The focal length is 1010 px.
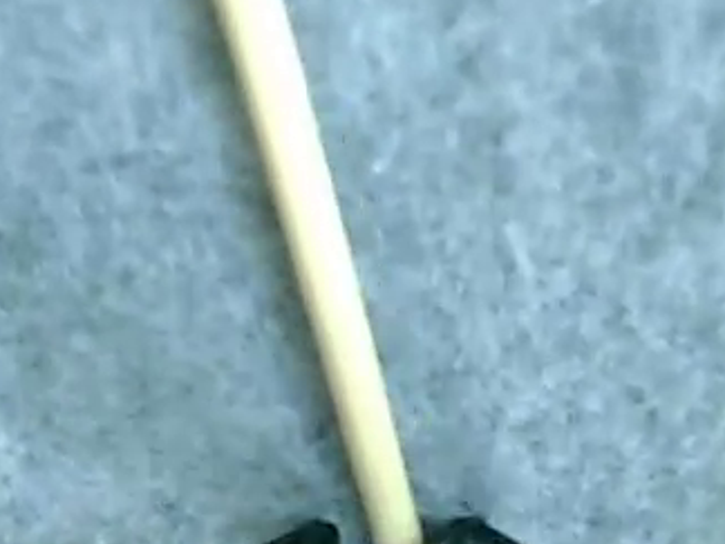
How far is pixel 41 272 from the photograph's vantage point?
10.8 cm

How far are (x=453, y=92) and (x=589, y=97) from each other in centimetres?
1.2

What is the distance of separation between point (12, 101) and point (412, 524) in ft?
0.200

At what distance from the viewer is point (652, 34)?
0.089 metres

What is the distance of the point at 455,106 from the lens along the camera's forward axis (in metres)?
0.094

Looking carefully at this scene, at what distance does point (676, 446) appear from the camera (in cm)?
10.5

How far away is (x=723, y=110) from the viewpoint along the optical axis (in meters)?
0.091

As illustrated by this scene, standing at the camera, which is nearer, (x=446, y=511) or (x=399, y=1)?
(x=399, y=1)

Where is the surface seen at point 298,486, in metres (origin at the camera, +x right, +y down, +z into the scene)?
(-0.007, 0.025, 0.115)

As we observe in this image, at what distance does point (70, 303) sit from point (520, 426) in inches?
1.96

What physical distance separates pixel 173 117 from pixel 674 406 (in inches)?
2.30

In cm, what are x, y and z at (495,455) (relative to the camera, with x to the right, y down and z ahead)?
(1.5, 2.0, 10.9)

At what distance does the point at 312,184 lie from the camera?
98 millimetres

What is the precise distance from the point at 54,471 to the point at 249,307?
0.033m

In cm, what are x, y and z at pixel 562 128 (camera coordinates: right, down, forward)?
(1.8, -1.3, 9.4)

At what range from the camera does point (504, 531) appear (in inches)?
4.46

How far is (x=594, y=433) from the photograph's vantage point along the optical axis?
0.106 metres

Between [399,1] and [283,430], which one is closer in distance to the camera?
[399,1]

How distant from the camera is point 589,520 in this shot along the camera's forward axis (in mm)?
111
